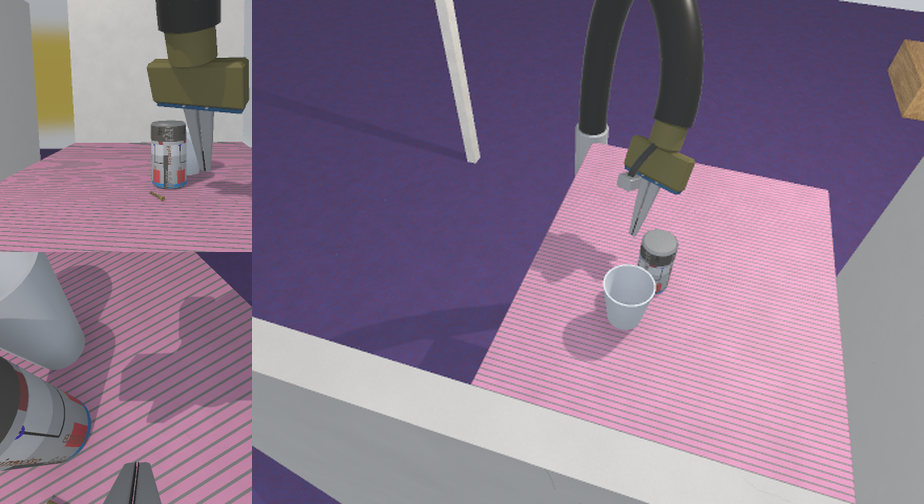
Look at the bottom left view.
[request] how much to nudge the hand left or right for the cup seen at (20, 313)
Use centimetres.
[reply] Should be 7.7 cm to the left.
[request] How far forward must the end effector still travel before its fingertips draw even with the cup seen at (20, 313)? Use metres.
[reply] 0.015 m from the fingertips.
